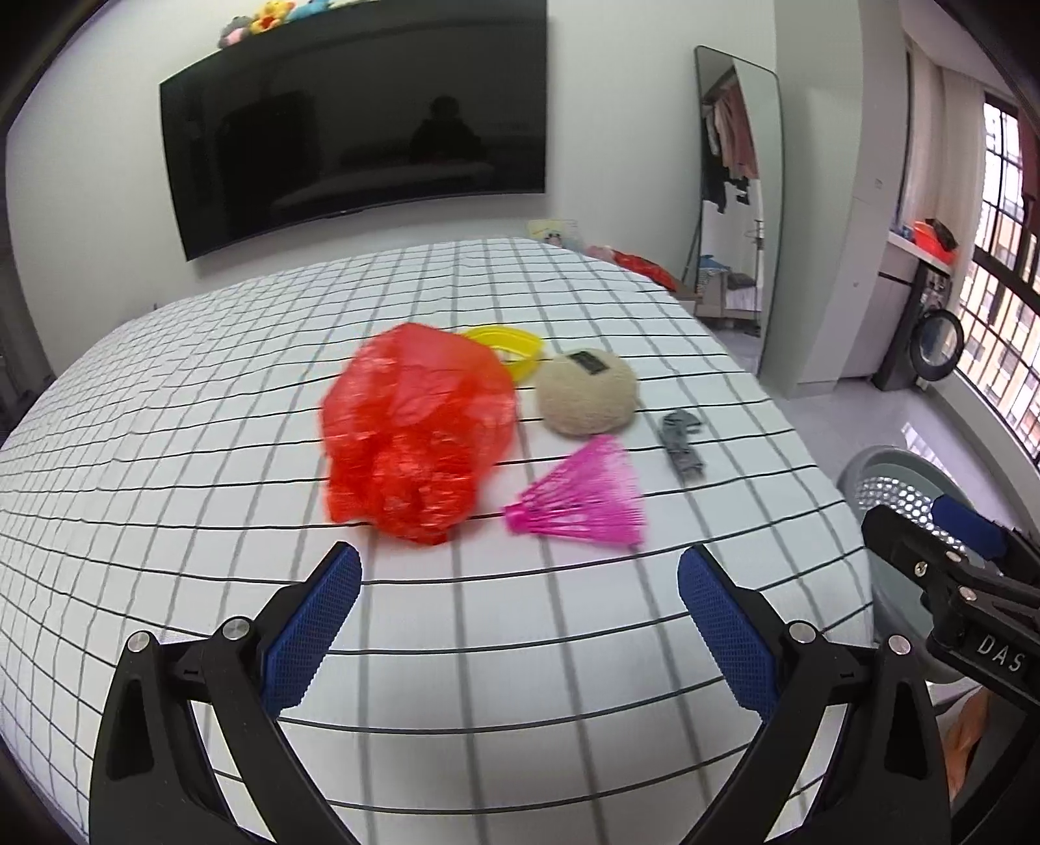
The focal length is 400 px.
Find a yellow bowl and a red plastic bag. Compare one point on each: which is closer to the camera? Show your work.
Yellow bowl: pixel (521, 344), depth ~ 33.8 cm
Red plastic bag: pixel (420, 415), depth ~ 20.5 cm
Compare the depths: 20.5 < 33.8
Answer: red plastic bag
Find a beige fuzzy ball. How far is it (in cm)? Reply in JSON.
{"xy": [586, 391], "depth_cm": 24.5}
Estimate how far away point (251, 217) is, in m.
1.03
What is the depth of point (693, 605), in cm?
9.8
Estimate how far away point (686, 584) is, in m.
0.10
